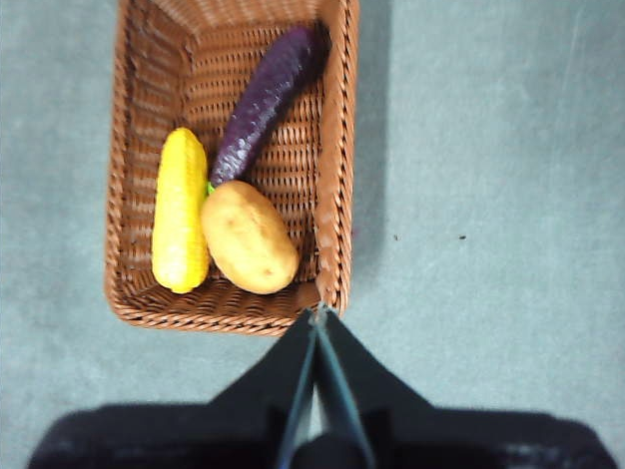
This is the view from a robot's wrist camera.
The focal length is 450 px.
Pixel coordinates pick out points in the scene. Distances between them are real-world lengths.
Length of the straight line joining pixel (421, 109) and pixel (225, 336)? About 0.259 meters
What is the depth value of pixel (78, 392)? About 0.429 meters
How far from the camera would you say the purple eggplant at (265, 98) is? About 0.345 meters
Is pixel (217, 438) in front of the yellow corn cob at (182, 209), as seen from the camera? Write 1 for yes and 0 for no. 1
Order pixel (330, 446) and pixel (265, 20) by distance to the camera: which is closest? Pixel (330, 446)
